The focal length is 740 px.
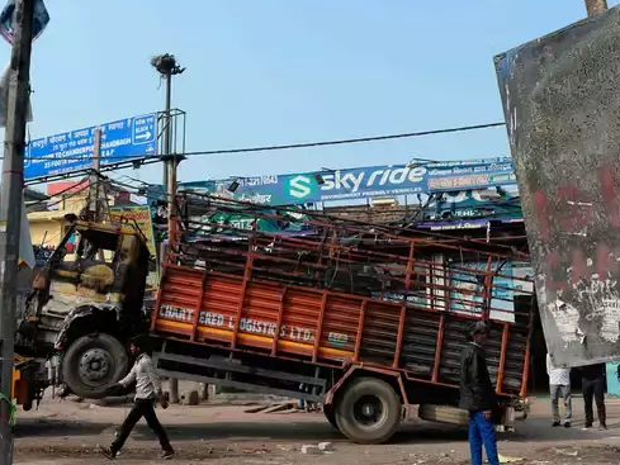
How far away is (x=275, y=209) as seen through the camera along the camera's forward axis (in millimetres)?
10827

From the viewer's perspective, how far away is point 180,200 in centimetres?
1150

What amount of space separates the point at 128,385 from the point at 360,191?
31.7 feet

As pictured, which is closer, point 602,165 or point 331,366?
point 602,165

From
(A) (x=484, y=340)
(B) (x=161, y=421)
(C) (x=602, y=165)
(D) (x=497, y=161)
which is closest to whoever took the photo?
(C) (x=602, y=165)

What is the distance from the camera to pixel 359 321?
1049 cm

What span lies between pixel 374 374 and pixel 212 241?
3.23 metres

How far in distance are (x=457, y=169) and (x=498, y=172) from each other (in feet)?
3.21

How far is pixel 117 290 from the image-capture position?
36.4 feet

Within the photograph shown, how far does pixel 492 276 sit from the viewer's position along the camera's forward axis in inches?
405

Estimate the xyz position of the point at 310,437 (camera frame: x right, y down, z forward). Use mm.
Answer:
(8, 3054, 11145)

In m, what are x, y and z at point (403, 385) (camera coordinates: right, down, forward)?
(1.31, 2.13, 10.34)

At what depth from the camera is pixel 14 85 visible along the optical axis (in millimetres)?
5422

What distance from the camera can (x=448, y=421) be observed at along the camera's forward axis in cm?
1022

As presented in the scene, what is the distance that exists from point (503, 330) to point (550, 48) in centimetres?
817

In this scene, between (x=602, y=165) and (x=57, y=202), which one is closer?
(x=602, y=165)

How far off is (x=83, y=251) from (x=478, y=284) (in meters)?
5.91

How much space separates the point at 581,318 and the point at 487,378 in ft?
17.7

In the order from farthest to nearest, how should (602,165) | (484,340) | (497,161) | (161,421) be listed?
(497,161)
(161,421)
(484,340)
(602,165)

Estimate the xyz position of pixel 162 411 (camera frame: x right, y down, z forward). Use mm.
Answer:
(-2972, 3622, 15267)

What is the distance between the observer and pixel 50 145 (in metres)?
20.1

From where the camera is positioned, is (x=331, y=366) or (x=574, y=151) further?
(x=331, y=366)

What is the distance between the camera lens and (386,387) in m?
10.3
